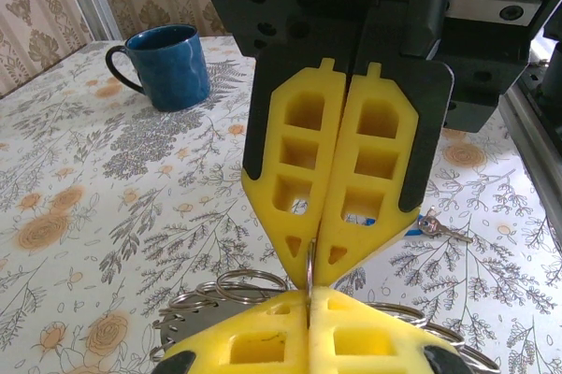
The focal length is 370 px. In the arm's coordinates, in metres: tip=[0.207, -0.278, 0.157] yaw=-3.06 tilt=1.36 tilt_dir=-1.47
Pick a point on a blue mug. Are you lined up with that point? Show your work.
Blue mug: at (165, 54)
Where the gripper would land if it went straight down: below the image
Gap right in the image ≈ -0.166 m
Gap up in the image ≈ 0.362 m
Image right, in the arm's axes = (cos(yaw), sin(yaw)) = (cos(-3.06), sin(-3.06)) = (-0.997, -0.082)
Image up, in the arm's axes = (-sin(yaw), cos(yaw)) = (0.082, -0.997)
Move = gap right * image right + gap up * image up = -0.166 * (-0.997, -0.082) + 0.362 * (0.082, -0.997) = (0.195, -0.347) m
Goal = tip + move = (0.207, -0.278) + (0.195, -0.347) = (0.402, -0.625) m
Distance to move = sqrt(0.195^2 + (-0.347)^2) = 0.398 m
Lined up (within 0.02 m)? 0.398 >= 0.02, so no
